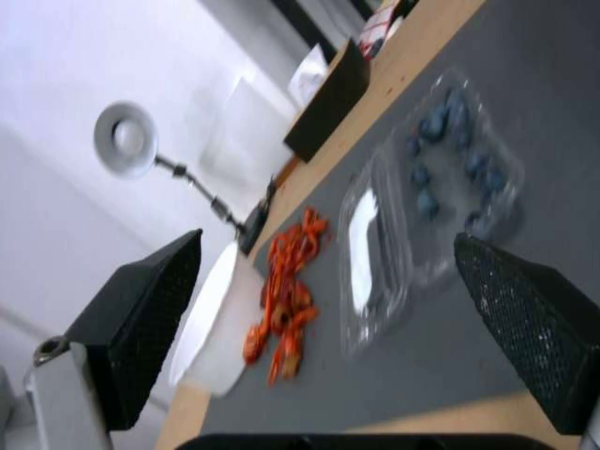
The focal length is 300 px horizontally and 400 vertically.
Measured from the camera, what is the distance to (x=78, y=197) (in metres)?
1.200

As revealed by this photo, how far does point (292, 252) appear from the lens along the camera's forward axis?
20.48 inches

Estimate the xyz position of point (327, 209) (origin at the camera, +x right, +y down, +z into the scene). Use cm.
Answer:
(4.5, -2.4, 54.0)

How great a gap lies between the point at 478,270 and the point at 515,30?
331 millimetres

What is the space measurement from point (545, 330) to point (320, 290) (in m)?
0.355

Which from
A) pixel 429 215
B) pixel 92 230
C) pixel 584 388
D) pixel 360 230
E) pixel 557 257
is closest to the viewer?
pixel 584 388

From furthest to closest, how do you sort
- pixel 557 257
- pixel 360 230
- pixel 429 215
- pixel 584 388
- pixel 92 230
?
pixel 92 230
pixel 360 230
pixel 429 215
pixel 557 257
pixel 584 388

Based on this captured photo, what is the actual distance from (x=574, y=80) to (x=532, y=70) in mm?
49

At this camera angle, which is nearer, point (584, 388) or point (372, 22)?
point (584, 388)

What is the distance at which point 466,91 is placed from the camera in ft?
1.164

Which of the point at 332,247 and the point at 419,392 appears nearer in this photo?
the point at 419,392

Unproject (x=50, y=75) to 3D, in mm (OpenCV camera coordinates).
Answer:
(-789, -357, 937)

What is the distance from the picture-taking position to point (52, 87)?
0.960 metres

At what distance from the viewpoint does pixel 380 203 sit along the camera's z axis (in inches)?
15.57

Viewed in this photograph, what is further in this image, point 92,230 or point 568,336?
point 92,230

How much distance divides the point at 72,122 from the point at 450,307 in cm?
123.6

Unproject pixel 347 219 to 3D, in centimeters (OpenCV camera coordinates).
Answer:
(6.8, -0.9, 45.1)

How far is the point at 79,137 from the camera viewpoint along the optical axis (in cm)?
105.3

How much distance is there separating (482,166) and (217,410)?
507 mm

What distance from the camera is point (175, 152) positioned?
1.006 m

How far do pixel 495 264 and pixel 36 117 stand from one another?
4.591 ft

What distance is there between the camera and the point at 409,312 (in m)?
0.276

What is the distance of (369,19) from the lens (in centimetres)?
126.7
